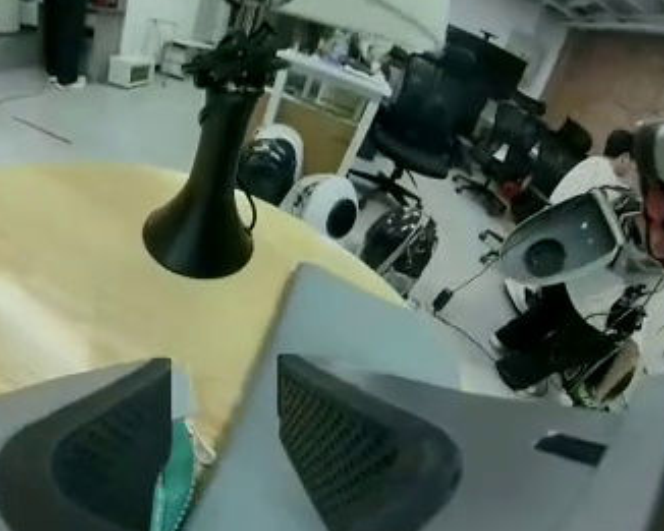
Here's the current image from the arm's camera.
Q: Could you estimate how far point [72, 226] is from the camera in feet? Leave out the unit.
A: 0.6
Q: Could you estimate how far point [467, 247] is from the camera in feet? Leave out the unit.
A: 8.0
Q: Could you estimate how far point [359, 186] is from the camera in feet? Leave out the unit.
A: 7.8
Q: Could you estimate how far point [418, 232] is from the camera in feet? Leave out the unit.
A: 4.4
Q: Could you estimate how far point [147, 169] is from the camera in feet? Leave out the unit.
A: 0.9
